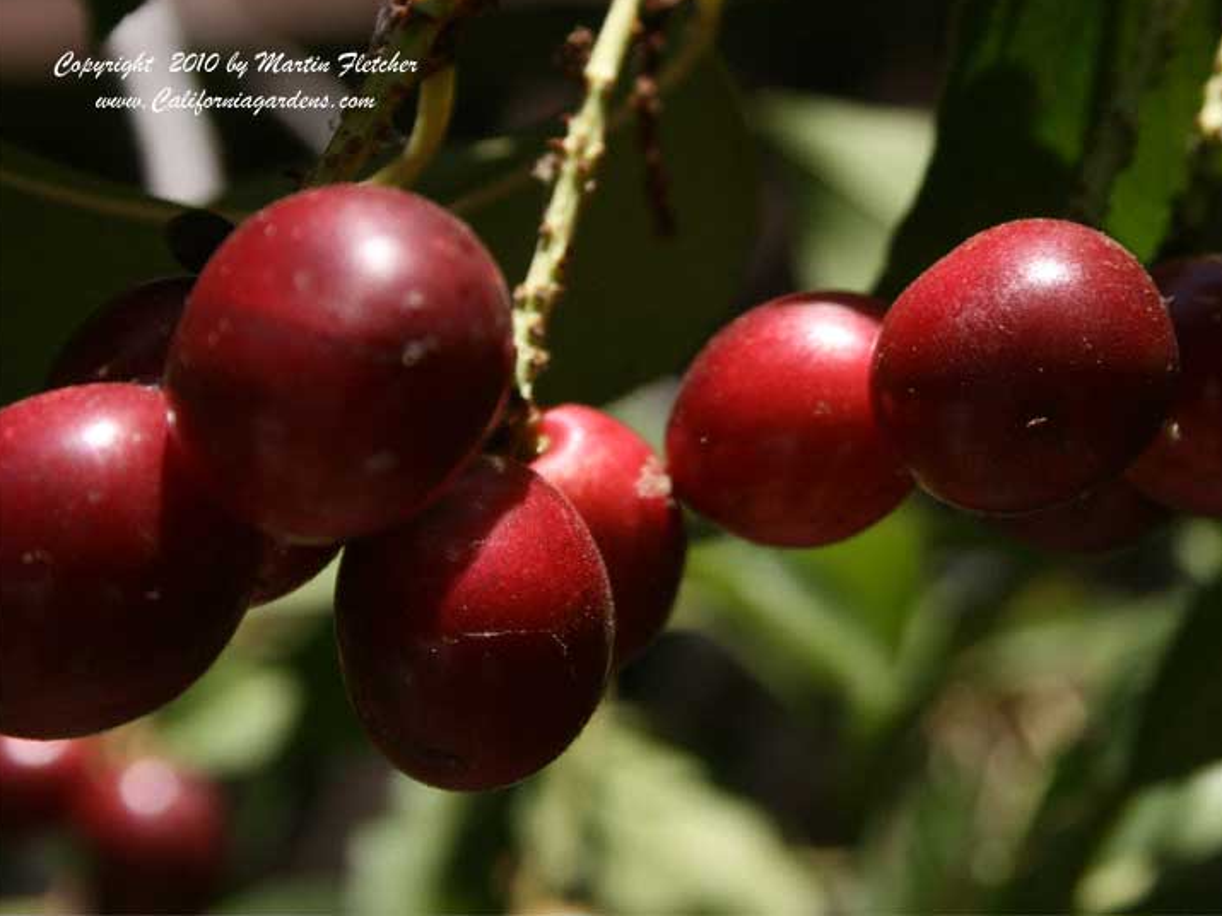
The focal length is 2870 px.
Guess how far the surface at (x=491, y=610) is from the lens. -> It's 0.152 meters away.
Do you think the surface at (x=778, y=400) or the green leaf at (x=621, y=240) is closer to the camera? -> The surface at (x=778, y=400) is nearer.
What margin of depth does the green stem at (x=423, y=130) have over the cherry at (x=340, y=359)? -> by 0.027 meters
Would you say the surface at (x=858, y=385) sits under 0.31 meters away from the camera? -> yes
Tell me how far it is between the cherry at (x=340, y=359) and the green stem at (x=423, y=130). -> 0.031 meters or so.
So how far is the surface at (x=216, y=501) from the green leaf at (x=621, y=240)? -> Somewhere around 0.071 meters.
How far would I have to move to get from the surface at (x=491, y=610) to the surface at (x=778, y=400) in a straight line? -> The distance is about 0.028 meters.
